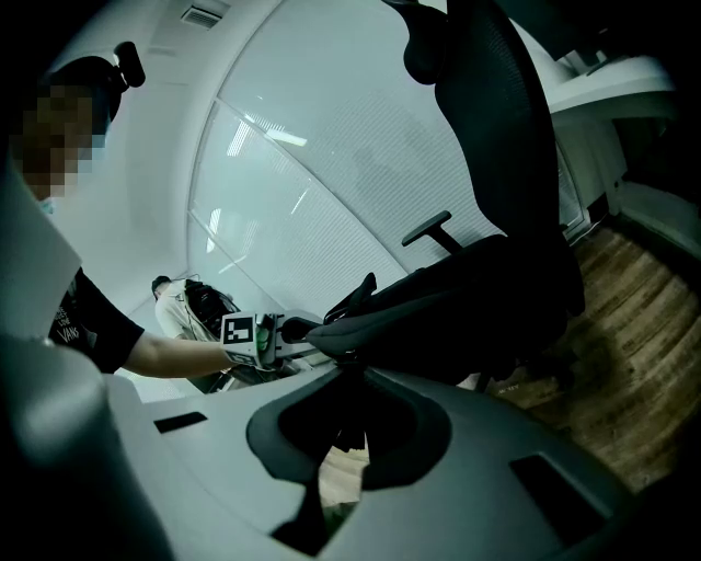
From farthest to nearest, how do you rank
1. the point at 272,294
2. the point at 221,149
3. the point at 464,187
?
the point at 272,294, the point at 221,149, the point at 464,187

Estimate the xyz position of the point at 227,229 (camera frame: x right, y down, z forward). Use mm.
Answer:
(-1202, -496, 1356)

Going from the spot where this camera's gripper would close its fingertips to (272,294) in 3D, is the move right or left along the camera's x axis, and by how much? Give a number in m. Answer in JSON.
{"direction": "left", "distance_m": 0.804}

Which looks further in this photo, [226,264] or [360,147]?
[226,264]

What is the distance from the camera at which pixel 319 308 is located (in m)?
1.49

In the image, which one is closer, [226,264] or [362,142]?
[362,142]

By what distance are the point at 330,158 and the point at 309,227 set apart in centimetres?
46.8

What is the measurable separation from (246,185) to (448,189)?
1390 millimetres

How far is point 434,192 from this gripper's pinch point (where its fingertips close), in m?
0.96

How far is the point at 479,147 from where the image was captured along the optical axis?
1.041ft

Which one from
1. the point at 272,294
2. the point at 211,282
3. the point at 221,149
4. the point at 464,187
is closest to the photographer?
the point at 464,187

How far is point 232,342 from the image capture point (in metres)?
0.24

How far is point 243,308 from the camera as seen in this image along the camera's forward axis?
1.99 meters

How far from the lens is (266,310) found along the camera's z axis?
181.5 cm

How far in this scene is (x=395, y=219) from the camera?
913 mm

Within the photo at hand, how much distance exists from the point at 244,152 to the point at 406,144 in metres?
1.13

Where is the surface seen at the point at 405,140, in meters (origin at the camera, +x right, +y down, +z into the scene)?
(0.284, -0.719, 0.677)

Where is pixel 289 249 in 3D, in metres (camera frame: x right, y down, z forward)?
(-0.481, -0.246, 1.249)

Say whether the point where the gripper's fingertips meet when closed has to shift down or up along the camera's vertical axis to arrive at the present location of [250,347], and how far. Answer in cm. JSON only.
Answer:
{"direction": "down", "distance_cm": 6.2}

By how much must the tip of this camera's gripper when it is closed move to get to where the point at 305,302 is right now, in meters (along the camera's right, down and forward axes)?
(-0.422, 0.159, 1.409)

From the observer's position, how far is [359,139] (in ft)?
2.41

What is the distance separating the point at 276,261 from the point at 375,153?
3.637 feet

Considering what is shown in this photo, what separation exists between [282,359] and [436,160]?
1039mm

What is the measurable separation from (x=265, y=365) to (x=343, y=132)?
109.0cm

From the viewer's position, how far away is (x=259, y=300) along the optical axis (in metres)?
1.76

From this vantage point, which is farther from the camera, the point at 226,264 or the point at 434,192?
the point at 226,264

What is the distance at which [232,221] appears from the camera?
128.6 cm
